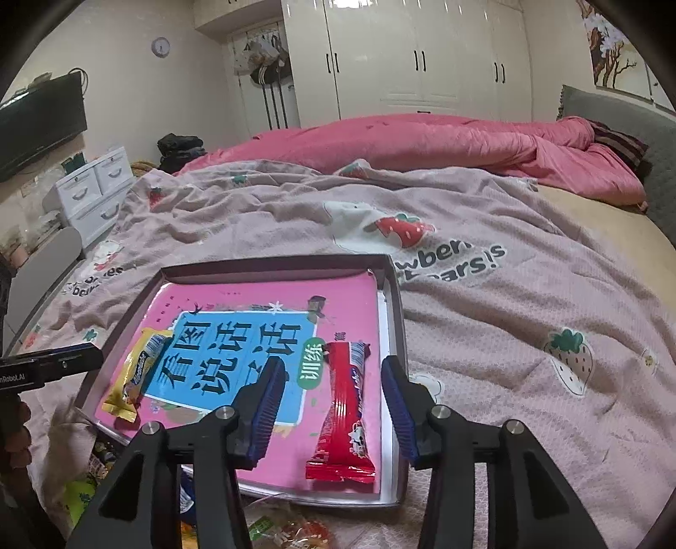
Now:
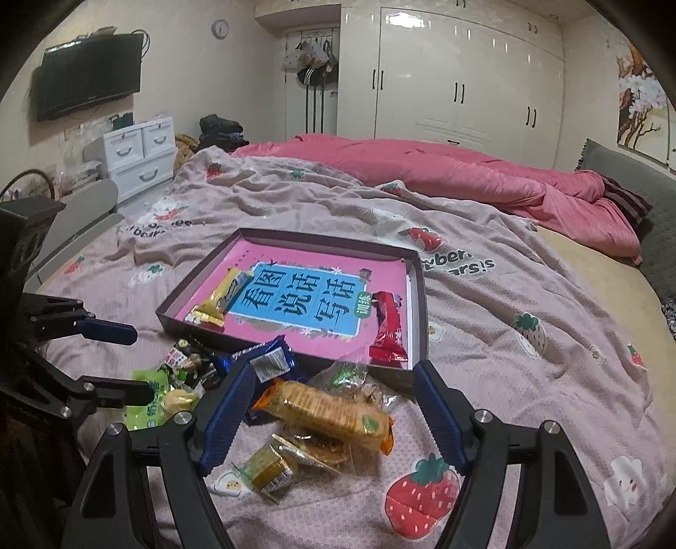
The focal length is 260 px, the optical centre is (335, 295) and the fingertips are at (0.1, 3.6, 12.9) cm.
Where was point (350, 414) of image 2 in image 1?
out of view
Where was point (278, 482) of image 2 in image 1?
out of view
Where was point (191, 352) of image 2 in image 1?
[107, 459]
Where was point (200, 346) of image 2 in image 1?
[114, 450]
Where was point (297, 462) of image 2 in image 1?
out of view
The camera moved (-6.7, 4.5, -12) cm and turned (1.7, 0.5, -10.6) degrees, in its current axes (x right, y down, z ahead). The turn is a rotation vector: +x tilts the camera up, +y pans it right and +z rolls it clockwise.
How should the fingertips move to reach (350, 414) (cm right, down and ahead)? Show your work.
Same point in image 1: out of view, so can't triangulate
Estimated depth: about 15.8 cm
Right of the camera: about 1.0 cm
Down from the camera: about 7.8 cm
Offset = (right, down, depth) - fingertips = (1.0, 7.8, 15.8) - (0.1, 3.6, 12.9) = (0.9, 4.2, 2.9) cm
Between the fingers? no
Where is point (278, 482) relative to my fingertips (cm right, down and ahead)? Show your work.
Same point in image 1: out of view, so can't triangulate
Estimated depth: about 14.5 cm
Right of the camera: about -4.0 cm
Down from the camera: about 13.2 cm
Offset = (right, down, depth) - fingertips = (-4.0, 13.2, 14.5) - (0.1, 3.6, 12.9) = (-4.1, 9.6, 1.6) cm
Between the fingers? no
